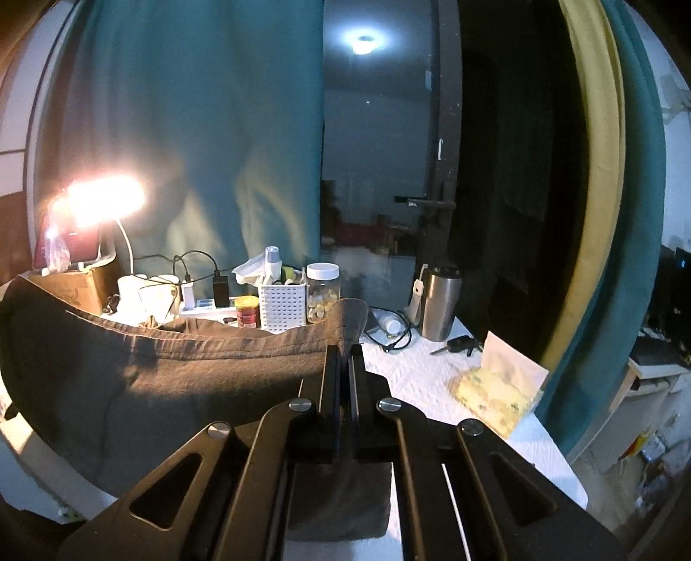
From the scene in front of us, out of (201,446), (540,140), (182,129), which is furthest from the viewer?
(540,140)

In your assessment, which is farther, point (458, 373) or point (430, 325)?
point (430, 325)

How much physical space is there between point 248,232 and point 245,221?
1.07 inches

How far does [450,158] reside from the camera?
578 millimetres

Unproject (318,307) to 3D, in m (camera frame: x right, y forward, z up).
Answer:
(-0.048, 0.539, -0.056)

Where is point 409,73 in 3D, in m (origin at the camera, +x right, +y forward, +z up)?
(0.173, 0.513, 0.529)

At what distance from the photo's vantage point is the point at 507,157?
1.899 ft

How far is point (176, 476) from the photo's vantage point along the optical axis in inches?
1.72

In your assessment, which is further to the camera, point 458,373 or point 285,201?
point 285,201

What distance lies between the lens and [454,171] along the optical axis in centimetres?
58.6

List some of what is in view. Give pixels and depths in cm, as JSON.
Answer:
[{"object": "steel tumbler", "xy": [441, 304], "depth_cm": 51.8}, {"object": "jar", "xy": [322, 291], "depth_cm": 53.3}, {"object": "tissue pack", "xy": [497, 389], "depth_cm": 32.3}, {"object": "white basket", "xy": [283, 304], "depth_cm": 53.1}]

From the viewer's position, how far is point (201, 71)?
0.373 m

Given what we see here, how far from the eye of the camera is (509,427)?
0.909 feet

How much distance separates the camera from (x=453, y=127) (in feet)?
1.805

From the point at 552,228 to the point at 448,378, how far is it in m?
0.577

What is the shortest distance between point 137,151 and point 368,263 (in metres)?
0.677

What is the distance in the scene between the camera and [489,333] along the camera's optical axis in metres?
0.348

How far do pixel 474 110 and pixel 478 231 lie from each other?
0.335 meters
